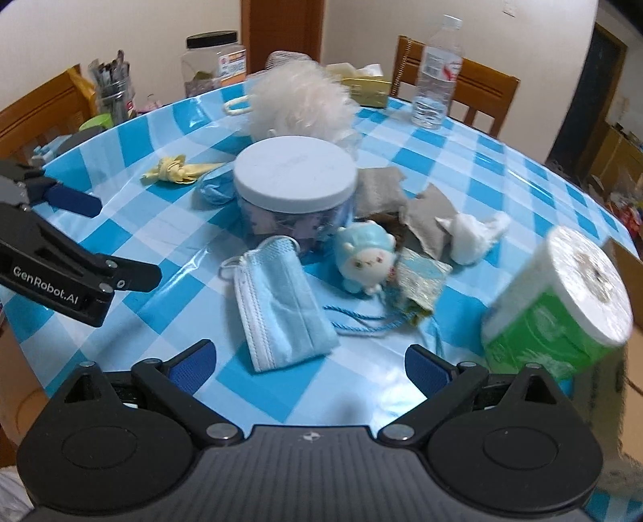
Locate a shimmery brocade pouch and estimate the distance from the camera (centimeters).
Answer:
(422, 281), 22.4 centimeters

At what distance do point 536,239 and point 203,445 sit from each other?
1.382ft

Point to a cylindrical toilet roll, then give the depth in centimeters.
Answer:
[563,305], 13.3 centimeters

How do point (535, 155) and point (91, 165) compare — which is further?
point (535, 155)

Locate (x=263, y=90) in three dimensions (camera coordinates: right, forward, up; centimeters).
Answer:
(-5.1, 26.5, 19.4)

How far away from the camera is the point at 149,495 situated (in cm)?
3.4

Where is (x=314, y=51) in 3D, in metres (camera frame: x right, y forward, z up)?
(0.019, 1.756, 1.657)

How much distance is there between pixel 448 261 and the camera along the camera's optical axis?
0.887 ft

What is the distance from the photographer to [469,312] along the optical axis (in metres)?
0.238

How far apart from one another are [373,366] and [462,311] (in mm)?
99

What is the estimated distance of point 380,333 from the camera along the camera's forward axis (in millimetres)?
222

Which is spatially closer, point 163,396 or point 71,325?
point 163,396

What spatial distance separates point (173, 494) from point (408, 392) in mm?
187

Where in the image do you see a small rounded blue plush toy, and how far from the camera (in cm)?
(366, 257), 21.6 cm

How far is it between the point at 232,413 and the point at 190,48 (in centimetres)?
54.9

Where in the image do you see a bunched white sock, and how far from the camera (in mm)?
[474, 233], 240 mm

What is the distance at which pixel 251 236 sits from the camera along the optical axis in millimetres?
248

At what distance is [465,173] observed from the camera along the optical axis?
38.9 cm

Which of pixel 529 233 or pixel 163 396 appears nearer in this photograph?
pixel 163 396

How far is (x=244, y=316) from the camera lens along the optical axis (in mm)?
195

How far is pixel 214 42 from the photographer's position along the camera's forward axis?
1.205 feet

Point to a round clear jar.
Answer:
[295, 192]
